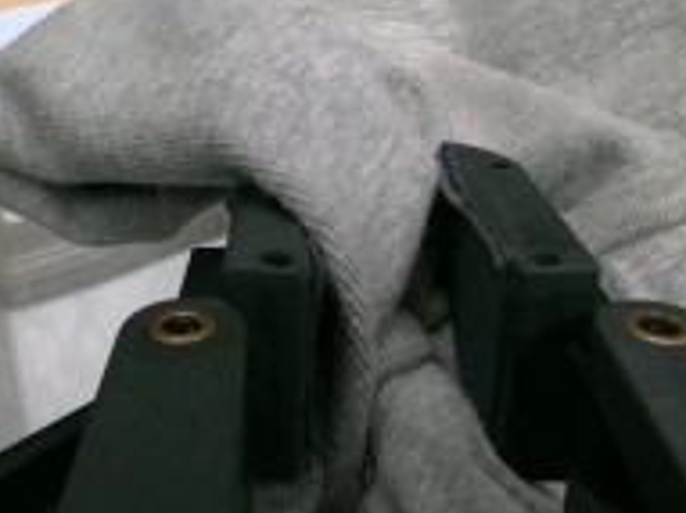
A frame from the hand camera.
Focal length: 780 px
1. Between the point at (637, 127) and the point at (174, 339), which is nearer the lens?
The point at (174, 339)
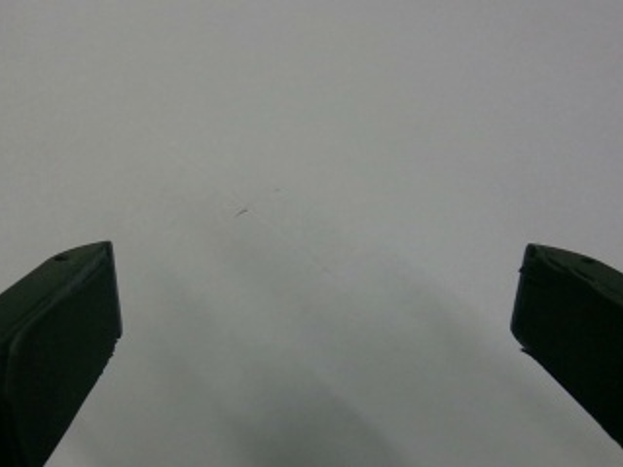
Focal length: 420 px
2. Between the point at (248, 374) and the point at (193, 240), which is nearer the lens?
The point at (248, 374)
